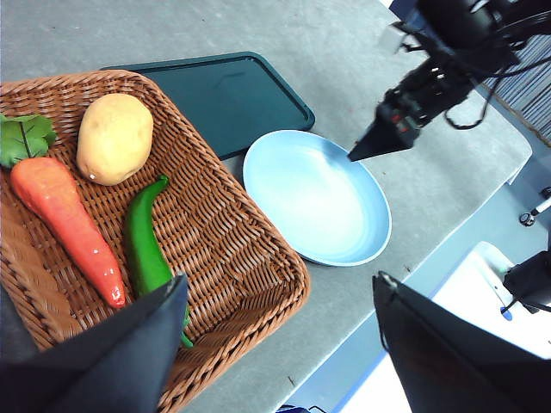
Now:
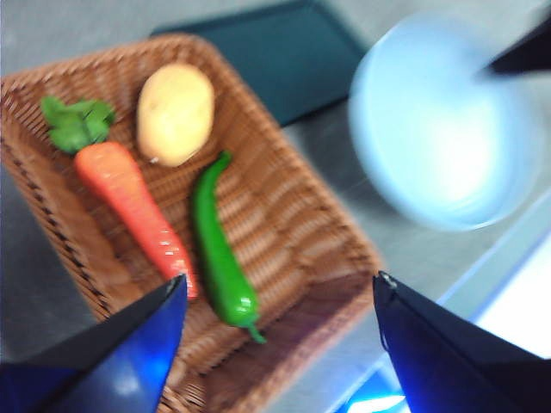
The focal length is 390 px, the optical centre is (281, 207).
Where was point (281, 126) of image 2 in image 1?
[218, 158]
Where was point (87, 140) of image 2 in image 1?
[25, 155]
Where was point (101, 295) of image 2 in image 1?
[27, 293]
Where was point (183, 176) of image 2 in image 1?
[121, 196]
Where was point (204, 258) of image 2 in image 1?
[137, 268]
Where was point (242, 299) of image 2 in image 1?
hidden
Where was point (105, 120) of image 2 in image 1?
[45, 138]
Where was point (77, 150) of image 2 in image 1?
[14, 163]
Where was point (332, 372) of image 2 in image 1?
[263, 383]
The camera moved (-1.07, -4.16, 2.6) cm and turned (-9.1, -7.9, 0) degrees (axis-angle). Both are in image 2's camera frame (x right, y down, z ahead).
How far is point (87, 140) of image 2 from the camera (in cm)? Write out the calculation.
Match in image 1: (25, 155)
Lens distortion: small
Corrected for the turn = (25, 155) rotated by (9.1, 7.9, 0) degrees = (89, 97)
Parallax in y = 97 − 140 = -43 px
Pixels from centre = 97 − 207 = -110 px
Depth = (focal length × move down − pixels from centre × move ahead) ÷ parallax = (390 × (-4.16) − (-110) × 2.6) ÷ (-43) = (-1622.4 − (-286)) ÷ (-43) = -1336.4 ÷ (-43) = 31.1 cm
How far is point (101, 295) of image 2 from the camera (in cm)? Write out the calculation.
Match in image 1: (27, 293)
Lens distortion: small
Corrected for the turn = (27, 293) rotated by (9.1, 7.9, 0) degrees = (102, 226)
Parallax in y = 226 − 295 = -69 px
Pixels from centre = 226 − 207 = 19 px
Depth = (focal length × move down − pixels from centre × move ahead) ÷ parallax = (390 × (-4.16) − 19 × 2.6) ÷ (-69) = (-1622.4 − 49.4) ÷ (-69) = -1671.8 ÷ (-69) = 24.2 cm
